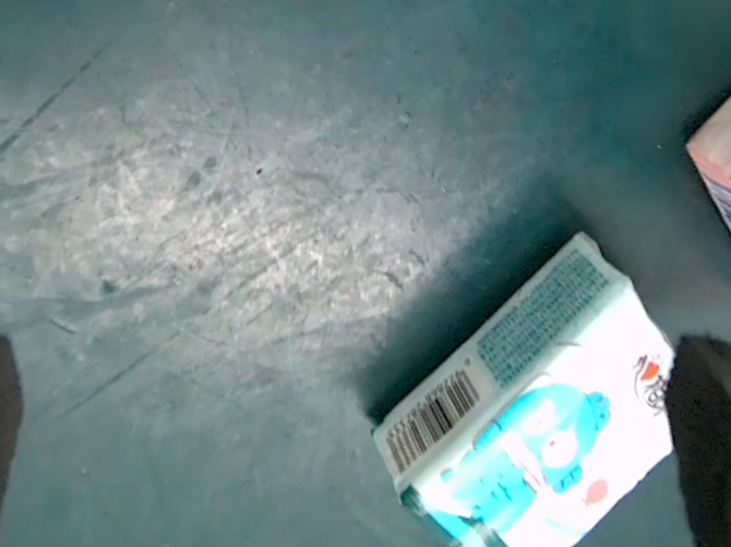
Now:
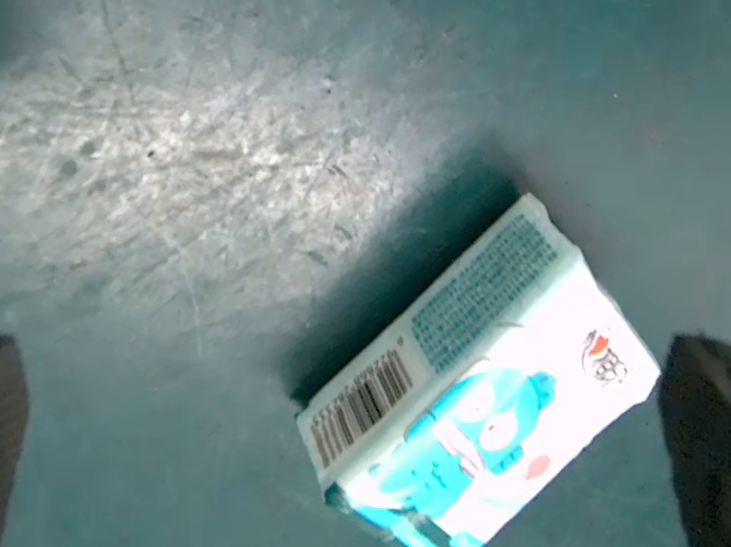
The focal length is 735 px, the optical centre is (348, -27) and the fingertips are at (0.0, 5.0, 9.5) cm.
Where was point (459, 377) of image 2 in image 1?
[522, 390]
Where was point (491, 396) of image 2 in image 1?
[552, 411]
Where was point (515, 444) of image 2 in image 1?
[575, 463]
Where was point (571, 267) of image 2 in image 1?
[621, 293]
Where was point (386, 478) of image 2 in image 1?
[457, 485]
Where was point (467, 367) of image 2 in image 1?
[529, 381]
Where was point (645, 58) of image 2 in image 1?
[684, 111]
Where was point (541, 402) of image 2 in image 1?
[598, 423]
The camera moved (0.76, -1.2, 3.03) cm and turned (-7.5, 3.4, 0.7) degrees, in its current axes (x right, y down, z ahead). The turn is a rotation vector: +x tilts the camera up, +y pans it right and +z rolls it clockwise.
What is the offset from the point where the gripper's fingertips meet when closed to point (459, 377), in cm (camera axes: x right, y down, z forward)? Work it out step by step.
Same point in image 1: (522, 390)
Lens distortion: small
Corrected for the turn = (522, 390) rotated by (7.5, -3.4, -0.7) degrees = (471, 265)
Disparity in y = 265 − 377 = -112 px
Pixels from centre = 265 − (-27) = 292 px
Depth = (focal length × move down − pixels from centre × move ahead) ÷ disparity = (735 × (-1.2) − 292 × 3.03) ÷ (-112) = (-882 − 884.76) ÷ (-112) = -1766.76 ÷ (-112) = 15.8 cm
Right of the camera ≈ 2.4 cm
Down from the camera ≈ 8.2 cm
From the fingertips = (right, down, depth) − fingertips = (2.4, 8.2, 15.8) − (0.0, 5.0, 9.5) = (2.4, 3.2, 6.3) cm
Between the fingers? no
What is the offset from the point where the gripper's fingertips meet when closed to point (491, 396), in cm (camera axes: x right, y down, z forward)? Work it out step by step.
Same point in image 1: (552, 411)
Lens distortion: small
Corrected for the turn = (552, 411) rotated by (7.5, -3.4, -0.7) degrees = (499, 282)
Disparity in y = 282 − 396 = -114 px
Pixels from centre = 282 − (-27) = 309 px
Depth = (focal length × move down − pixels from centre × move ahead) ÷ disparity = (735 × (-1.2) − 309 × 3.03) ÷ (-114) = (-882 − 936.27) ÷ (-114) = -1818.27 ÷ (-114) = 15.9 cm
Right of the camera ≈ 3.1 cm
Down from the camera ≈ 8.6 cm
From the fingertips = (right, down, depth) − fingertips = (3.1, 8.6, 15.9) − (0.0, 5.0, 9.5) = (3.1, 3.6, 6.4) cm
Between the fingers? no
